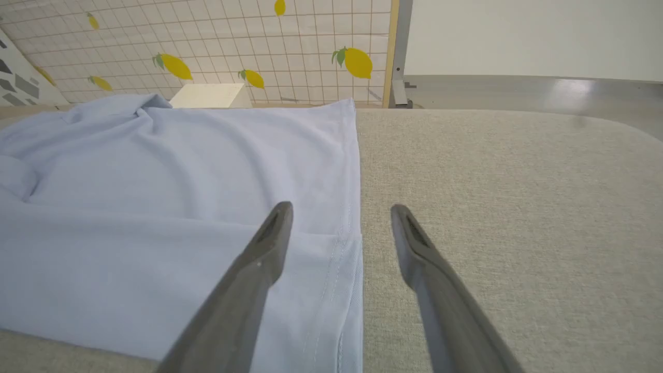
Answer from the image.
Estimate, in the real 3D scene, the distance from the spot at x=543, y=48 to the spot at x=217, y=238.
111.1 cm
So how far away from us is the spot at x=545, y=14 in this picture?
74.0 cm
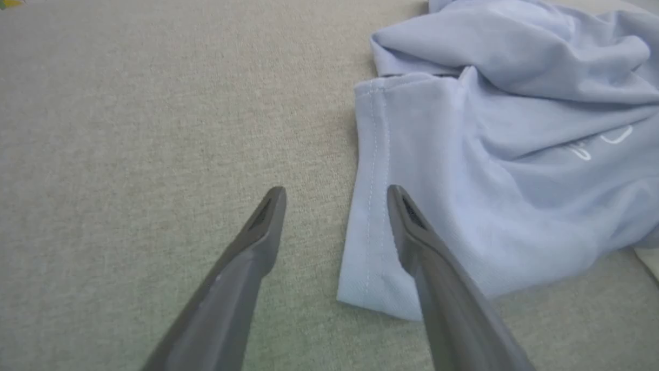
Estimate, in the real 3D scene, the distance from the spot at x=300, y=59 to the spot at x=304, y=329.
18.3 cm
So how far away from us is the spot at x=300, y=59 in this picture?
20.2 cm
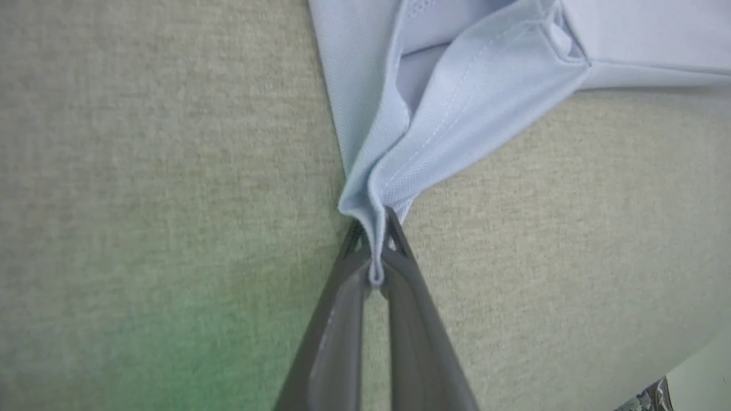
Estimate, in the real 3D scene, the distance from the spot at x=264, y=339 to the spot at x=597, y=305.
16.0 cm
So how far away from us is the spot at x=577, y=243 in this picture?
13.1 cm
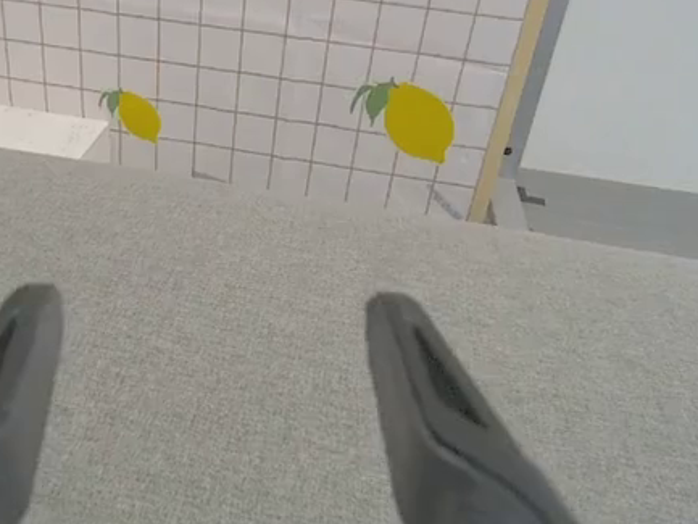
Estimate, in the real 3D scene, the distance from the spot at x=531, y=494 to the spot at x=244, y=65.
88.9 cm
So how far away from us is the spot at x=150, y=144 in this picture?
99.2 cm
